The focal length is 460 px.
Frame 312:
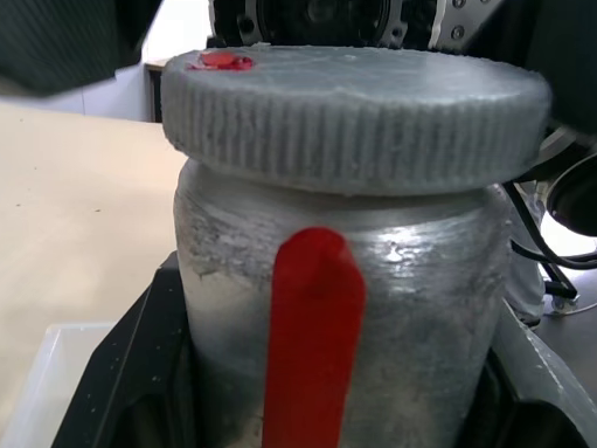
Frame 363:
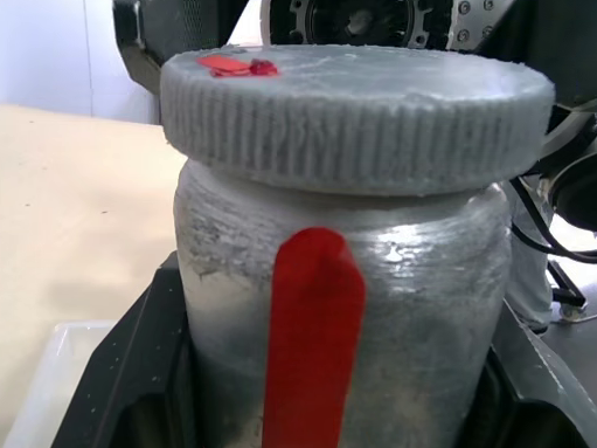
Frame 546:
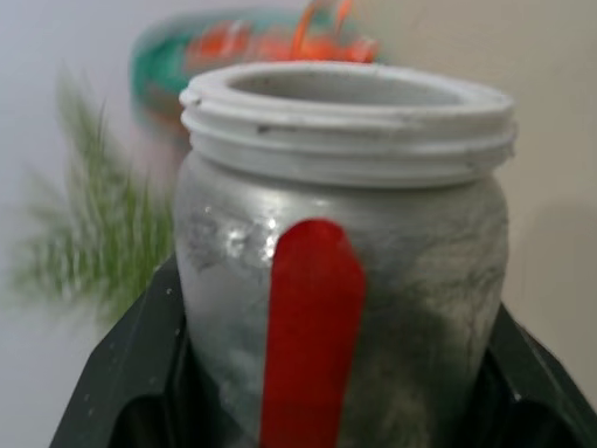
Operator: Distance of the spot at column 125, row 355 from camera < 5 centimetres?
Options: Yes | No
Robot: No
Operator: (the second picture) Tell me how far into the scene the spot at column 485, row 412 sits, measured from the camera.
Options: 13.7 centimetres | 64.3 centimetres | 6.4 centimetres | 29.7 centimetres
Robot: 6.4 centimetres
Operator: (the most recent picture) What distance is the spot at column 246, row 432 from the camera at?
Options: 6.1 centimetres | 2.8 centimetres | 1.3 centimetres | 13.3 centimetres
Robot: 6.1 centimetres
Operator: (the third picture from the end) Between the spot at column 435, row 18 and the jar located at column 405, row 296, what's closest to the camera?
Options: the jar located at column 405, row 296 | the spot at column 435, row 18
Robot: the jar located at column 405, row 296
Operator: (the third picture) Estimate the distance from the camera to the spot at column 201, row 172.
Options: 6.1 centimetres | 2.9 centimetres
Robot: 6.1 centimetres
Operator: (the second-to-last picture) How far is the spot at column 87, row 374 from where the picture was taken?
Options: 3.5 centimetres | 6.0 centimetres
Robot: 6.0 centimetres
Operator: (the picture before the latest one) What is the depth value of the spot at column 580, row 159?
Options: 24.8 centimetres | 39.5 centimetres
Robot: 24.8 centimetres
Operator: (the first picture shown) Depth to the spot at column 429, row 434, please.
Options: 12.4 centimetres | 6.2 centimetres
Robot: 6.2 centimetres
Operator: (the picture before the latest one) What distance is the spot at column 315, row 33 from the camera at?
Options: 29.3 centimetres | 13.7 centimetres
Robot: 13.7 centimetres
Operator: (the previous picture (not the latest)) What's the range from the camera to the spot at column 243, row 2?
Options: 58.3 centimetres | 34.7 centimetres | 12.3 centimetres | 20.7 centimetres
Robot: 12.3 centimetres
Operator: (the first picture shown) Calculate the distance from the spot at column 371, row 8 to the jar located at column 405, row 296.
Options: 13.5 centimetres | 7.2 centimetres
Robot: 7.2 centimetres
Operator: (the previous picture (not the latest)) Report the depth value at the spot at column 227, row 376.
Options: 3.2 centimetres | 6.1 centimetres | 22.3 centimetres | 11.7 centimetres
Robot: 6.1 centimetres
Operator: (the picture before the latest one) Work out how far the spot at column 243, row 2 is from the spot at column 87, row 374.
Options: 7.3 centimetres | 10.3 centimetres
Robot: 10.3 centimetres
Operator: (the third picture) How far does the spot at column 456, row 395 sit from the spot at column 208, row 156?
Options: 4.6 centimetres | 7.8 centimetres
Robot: 4.6 centimetres
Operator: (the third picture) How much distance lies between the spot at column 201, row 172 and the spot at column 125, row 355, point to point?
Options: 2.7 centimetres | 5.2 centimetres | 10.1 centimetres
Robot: 2.7 centimetres
